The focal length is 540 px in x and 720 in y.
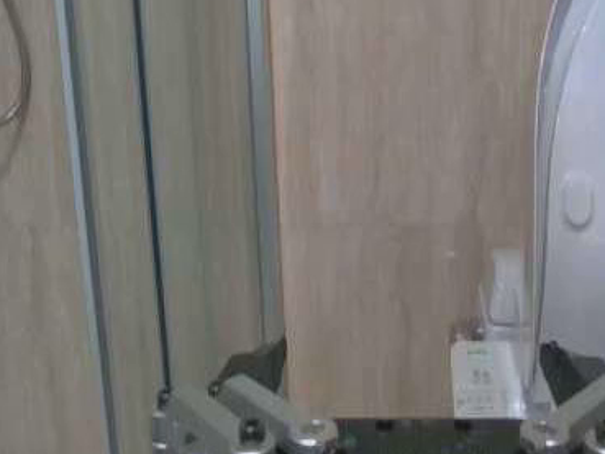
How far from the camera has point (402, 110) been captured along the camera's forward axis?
3.062 ft

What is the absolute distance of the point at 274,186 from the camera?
3.281 feet

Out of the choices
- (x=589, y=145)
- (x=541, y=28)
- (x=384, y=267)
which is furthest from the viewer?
(x=384, y=267)

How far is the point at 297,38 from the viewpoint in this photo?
95.9cm

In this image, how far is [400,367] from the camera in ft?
3.24

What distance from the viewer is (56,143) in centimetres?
110.7

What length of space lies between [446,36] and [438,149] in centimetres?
15.1

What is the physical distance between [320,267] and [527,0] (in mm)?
519

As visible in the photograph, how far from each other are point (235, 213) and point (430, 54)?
0.40 meters

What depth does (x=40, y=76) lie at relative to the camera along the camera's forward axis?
110.9 cm

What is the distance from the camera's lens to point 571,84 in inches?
23.14

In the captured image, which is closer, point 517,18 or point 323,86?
point 517,18

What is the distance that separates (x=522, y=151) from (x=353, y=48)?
0.33 m

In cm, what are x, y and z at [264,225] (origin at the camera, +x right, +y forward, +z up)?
(-6.8, 100.3, 0.4)

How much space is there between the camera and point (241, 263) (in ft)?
3.14

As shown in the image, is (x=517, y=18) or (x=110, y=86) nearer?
(x=517, y=18)

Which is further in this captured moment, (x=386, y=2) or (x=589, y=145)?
(x=386, y=2)

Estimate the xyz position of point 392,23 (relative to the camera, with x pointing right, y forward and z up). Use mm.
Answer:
(158, 914, 271)

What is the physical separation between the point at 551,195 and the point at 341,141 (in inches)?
17.72

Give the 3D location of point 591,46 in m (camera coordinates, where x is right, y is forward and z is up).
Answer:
(0.347, 0.585, 0.164)

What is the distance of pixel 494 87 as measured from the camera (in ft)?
2.93

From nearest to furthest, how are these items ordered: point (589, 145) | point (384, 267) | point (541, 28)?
point (589, 145) → point (541, 28) → point (384, 267)

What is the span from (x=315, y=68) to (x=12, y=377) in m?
0.79
